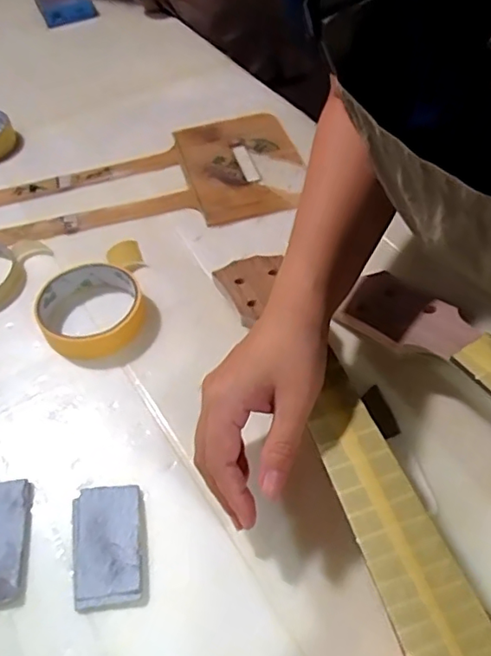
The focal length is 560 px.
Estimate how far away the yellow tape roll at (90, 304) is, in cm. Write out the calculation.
Endpoints: (33, 310), (147, 310)
Actual size ≈ 9.6 cm
Size in the image = 147 - 33 = 114 px
Depth = focal length * actual size / size in the image = 560 * 9.6 / 114 = 47.2 cm
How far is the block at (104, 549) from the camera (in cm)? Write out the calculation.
Endpoints: (107, 486), (110, 609)
Actual size ≈ 7.8 cm
Size in the image = sqrt((110 - 107)^2 + (609 - 486)^2) = 123 px
Depth = focal length * actual size / size in the image = 560 * 7.8 / 123 = 35.5 cm
